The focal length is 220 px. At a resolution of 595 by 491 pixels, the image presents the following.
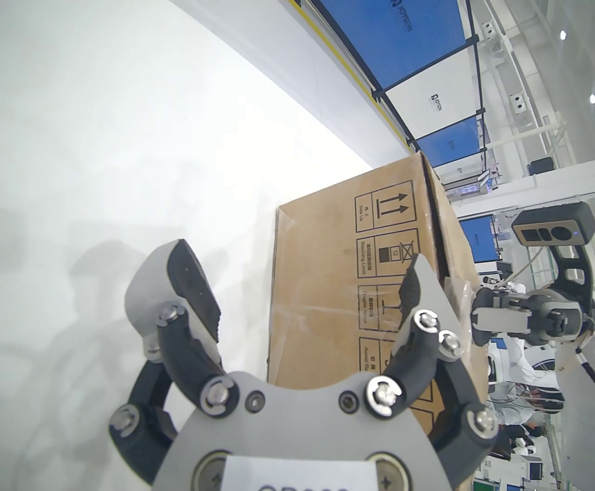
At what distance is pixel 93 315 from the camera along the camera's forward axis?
0.13 m

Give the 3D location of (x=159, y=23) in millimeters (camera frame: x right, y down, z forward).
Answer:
(-133, -206, 187)

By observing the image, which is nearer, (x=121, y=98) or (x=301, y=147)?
(x=121, y=98)

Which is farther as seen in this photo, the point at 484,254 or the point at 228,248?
the point at 484,254

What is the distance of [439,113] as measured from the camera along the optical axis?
10.236 ft

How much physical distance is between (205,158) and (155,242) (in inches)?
3.64

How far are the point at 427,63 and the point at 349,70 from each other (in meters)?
0.91

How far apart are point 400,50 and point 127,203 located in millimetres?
3031

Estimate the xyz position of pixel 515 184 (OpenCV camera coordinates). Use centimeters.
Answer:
(584.1, -167.3, 572.4)

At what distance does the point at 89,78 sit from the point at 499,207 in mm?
8207

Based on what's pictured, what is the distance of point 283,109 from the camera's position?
0.31 m

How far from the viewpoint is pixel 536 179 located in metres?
5.41

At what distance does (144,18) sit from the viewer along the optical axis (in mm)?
176

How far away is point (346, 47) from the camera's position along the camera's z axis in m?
2.14

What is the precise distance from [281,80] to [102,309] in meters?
1.64

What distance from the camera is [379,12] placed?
178.1 cm

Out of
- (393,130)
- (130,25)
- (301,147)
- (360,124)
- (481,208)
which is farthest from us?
(481,208)

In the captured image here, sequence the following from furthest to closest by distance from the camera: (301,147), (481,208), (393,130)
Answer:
(481,208) > (393,130) > (301,147)

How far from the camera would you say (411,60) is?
2.27m

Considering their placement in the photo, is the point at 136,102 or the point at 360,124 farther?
the point at 360,124

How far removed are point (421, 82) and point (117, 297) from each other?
3524 millimetres

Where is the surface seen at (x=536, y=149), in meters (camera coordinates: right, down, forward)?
(6.581, -2.700, 5.667)

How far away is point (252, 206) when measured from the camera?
243mm
